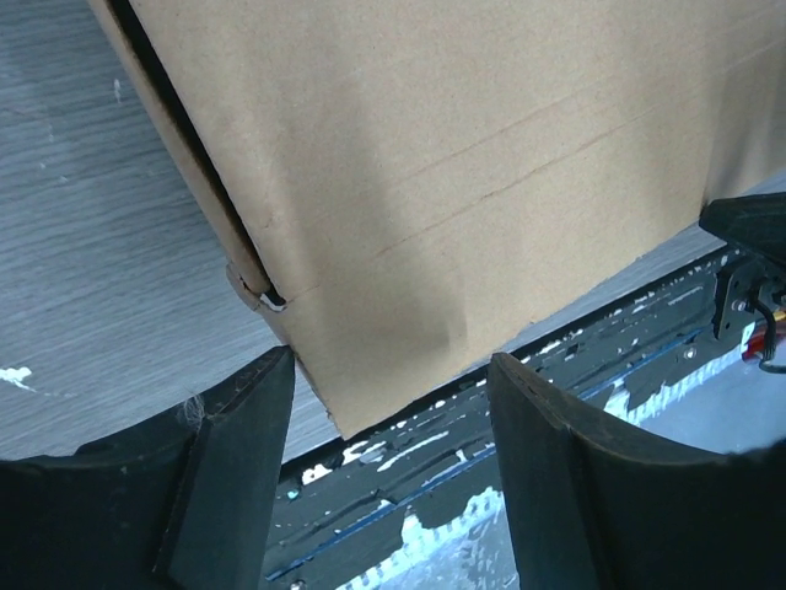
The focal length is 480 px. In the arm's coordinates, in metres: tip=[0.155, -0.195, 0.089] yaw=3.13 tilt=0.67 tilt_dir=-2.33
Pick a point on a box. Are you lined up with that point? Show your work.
Box: at (415, 175)
Spot straight below the gripper: (386, 352)
Offset right in the picture ~ 0.008 m
Offset up in the picture ~ 0.053 m
Picture right, in the arm's axes = (cos(yaw), sin(yaw)) = (cos(3.13), sin(3.13)) = (-1.000, 0.012)
Picture up, in the arm's axes = (-sin(yaw), cos(yaw)) = (-0.012, -1.000)
Move = offset right * picture right + offset up * picture up = 0.008 * (-1.000, 0.012) + 0.053 * (-0.012, -1.000) = (-0.009, -0.053) m
New position = tip + move = (0.155, -0.195) + (-0.009, -0.053) = (0.146, -0.248) m
Distance to move = sqrt((-0.009)**2 + (-0.053)**2) = 0.054 m
Lined up (within 0.02 m)? 0.054 >= 0.02, so no
